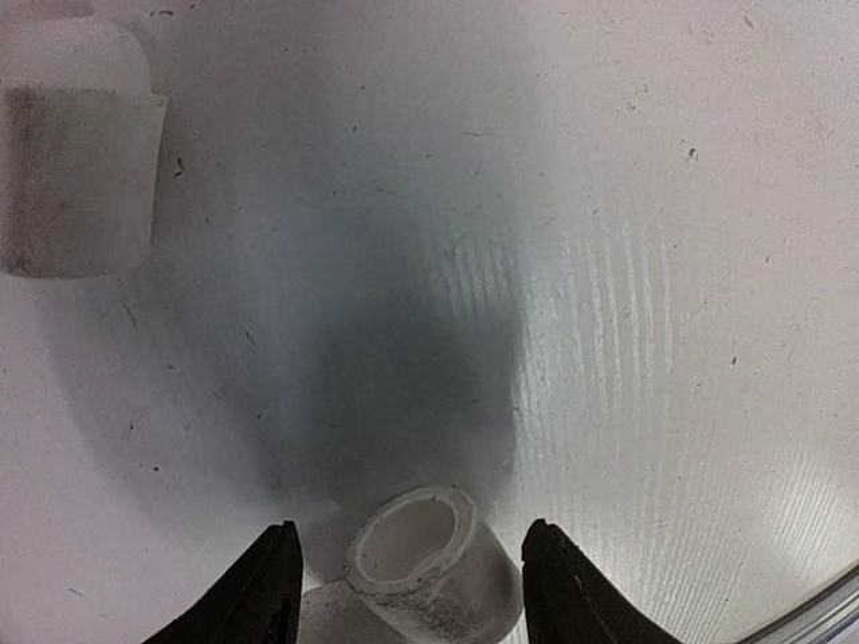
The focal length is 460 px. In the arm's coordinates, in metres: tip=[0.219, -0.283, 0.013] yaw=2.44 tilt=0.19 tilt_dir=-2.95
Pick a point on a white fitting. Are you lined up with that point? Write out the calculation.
White fitting: pixel (431, 596)
Where the gripper would land: (419, 545)
Gap right in the picture: about 0.000 m
Gap up in the picture: about 0.001 m
Picture right, in the arm's axes = (cos(yaw), sin(yaw)) = (cos(2.44), sin(2.44)) = (-0.764, 0.645)
Picture up, in the arm's axes = (-sin(yaw), cos(yaw)) = (-0.645, -0.764)
Move = gap right * picture right + gap up * picture up = 0.000 * (-0.764, 0.645) + 0.001 * (-0.645, -0.764) = (-0.001, -0.001) m
Goal = tip + move = (0.219, -0.283) + (-0.001, -0.001) = (0.218, -0.284) m
Length of the move = sqrt((-0.001)^2 + (-0.001)^2) = 0.001 m
Lined up (within 0.02 m)? 0.001 < 0.02, so yes
